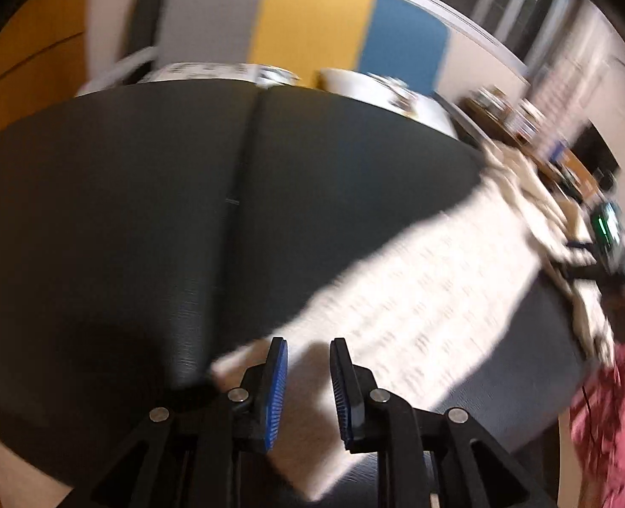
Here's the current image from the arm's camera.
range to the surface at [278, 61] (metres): 0.742
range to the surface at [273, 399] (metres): 0.076
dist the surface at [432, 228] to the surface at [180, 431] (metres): 0.246
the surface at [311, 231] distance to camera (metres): 0.191
